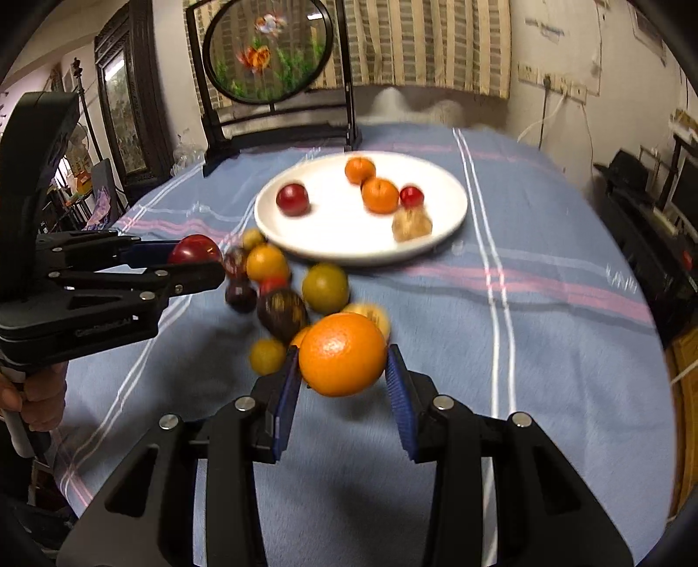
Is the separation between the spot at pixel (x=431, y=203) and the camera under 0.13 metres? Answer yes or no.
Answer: no
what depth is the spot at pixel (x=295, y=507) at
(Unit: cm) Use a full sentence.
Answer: Looking through the camera, the spot at pixel (x=295, y=507) is about 12 centimetres away.
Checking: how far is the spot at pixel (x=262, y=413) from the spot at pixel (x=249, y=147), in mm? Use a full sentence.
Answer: Between the spot at pixel (x=262, y=413) and the spot at pixel (x=249, y=147), the distance is 624 millimetres.
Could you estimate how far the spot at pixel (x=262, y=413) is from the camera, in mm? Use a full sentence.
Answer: From where the picture was taken, the spot at pixel (x=262, y=413) is about 75 millimetres away.
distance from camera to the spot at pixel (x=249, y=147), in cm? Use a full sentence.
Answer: Seen from the camera, the spot at pixel (x=249, y=147) lies at a depth of 54 centimetres.
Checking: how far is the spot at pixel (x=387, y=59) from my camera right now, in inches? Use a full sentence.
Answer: From the lens, the spot at pixel (x=387, y=59) is about 30 inches away.
